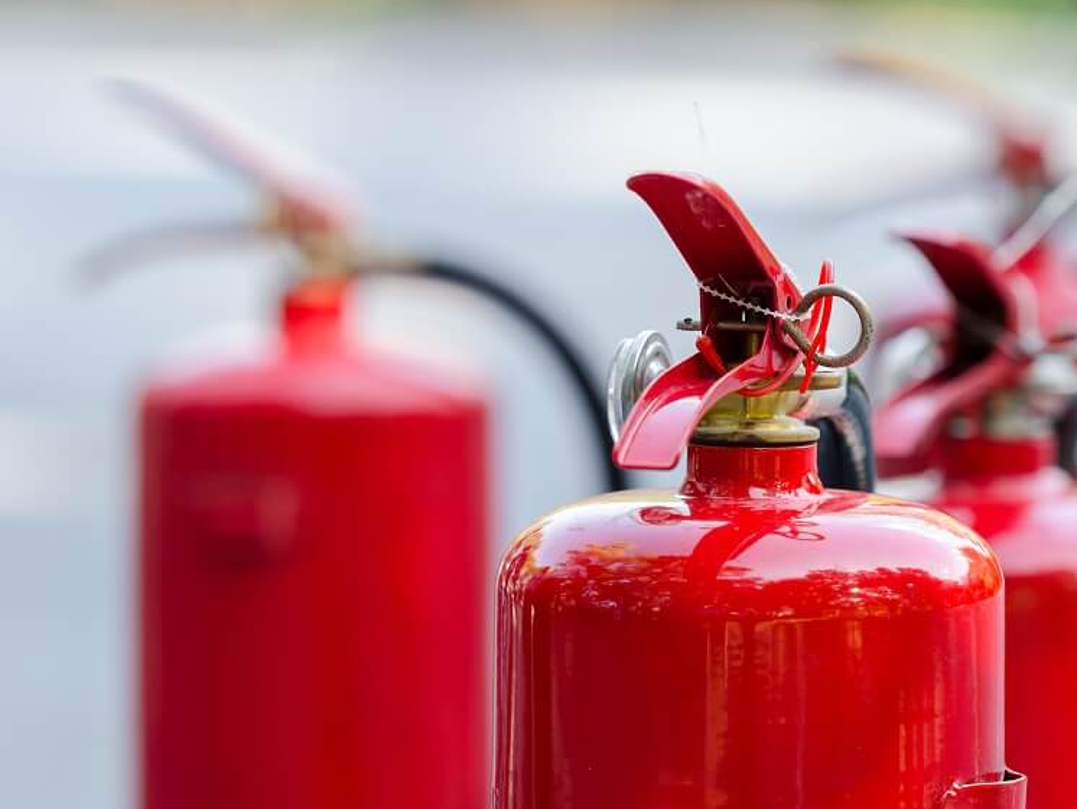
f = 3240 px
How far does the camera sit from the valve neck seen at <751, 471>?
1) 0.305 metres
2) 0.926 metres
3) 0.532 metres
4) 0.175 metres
2
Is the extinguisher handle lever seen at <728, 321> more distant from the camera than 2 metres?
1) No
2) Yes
1
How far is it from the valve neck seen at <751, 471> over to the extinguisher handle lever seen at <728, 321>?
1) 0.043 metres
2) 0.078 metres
1
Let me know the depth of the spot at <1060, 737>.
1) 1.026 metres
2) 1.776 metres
1
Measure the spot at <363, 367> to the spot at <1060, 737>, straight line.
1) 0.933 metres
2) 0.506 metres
2
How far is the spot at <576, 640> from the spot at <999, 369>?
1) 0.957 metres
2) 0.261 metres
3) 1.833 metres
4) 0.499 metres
2
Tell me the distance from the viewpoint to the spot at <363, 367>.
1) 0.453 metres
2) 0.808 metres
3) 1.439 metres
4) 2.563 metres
3
